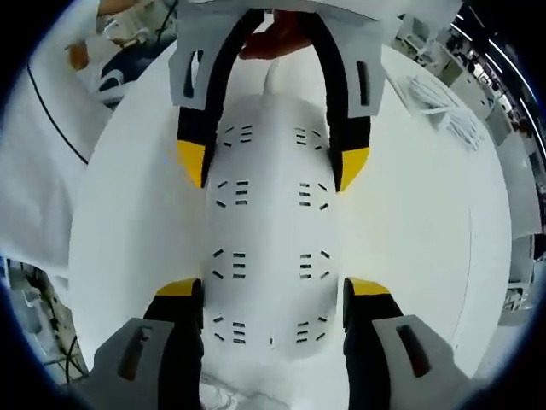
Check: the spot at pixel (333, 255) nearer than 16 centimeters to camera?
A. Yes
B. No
A.
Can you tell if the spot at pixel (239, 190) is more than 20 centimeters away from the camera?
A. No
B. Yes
A.
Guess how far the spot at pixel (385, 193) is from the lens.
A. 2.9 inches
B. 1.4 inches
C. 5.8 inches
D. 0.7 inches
C.
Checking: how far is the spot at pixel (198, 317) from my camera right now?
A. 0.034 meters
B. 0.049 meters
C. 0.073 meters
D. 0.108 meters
C.
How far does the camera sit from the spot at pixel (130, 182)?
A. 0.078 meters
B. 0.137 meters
B.
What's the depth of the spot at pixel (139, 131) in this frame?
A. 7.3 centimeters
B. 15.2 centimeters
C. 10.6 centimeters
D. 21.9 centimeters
B.
